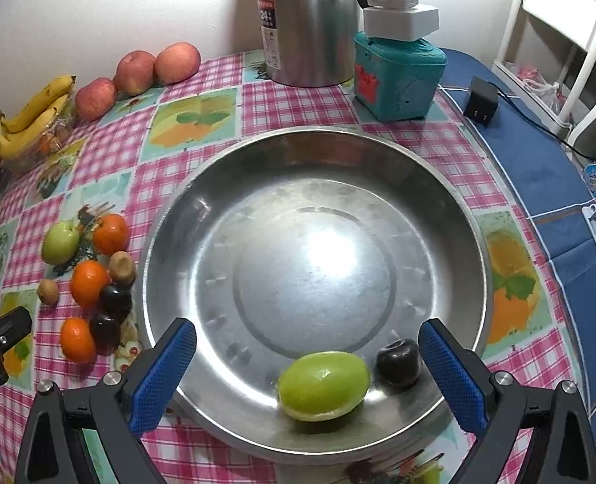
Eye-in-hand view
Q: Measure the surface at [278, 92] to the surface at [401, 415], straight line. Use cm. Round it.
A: 35cm.
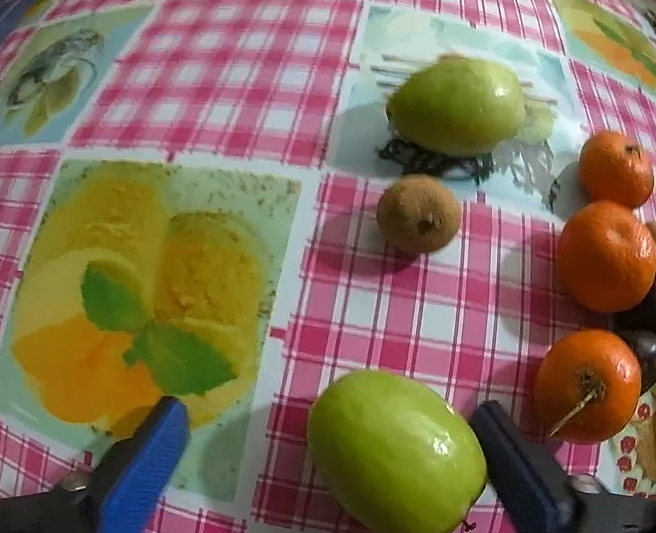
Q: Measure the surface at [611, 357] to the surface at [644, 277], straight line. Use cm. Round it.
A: 4cm.
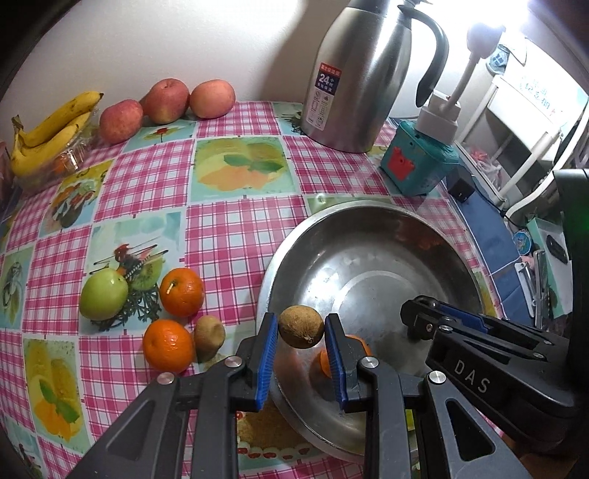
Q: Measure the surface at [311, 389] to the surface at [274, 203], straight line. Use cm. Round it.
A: 18cm.
